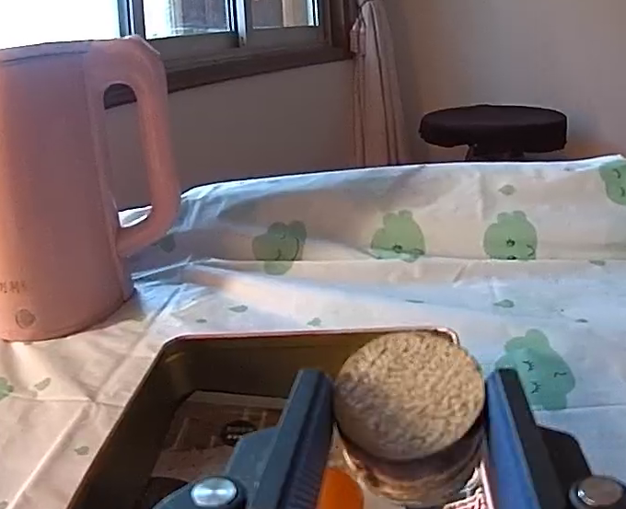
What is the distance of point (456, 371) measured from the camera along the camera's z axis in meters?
0.12

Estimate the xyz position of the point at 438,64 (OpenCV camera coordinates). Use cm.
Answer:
(57.8, -90.3, 251.8)

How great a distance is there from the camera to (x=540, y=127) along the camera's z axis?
1.95m

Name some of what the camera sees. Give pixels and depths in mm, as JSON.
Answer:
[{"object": "metal tin tray", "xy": [130, 424], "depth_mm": 233}, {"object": "pink kettle", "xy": [56, 185], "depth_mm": 379}]

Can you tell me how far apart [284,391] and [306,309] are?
0.10 meters

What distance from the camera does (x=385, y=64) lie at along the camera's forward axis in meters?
2.34

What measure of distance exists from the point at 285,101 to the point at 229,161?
0.39 meters

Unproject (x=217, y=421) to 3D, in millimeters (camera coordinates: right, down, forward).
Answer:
(-52, 87, 285)

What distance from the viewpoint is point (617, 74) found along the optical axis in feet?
7.03

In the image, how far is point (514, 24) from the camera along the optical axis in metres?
2.29

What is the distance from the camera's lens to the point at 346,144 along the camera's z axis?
2417 millimetres

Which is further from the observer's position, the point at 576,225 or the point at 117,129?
the point at 117,129

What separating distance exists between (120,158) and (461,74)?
5.712 feet

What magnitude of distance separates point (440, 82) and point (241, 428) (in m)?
2.52

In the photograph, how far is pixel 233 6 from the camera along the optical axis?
1801 millimetres

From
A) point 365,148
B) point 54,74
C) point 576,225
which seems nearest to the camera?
point 54,74

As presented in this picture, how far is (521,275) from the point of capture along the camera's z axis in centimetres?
40.2

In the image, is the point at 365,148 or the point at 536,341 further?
the point at 365,148
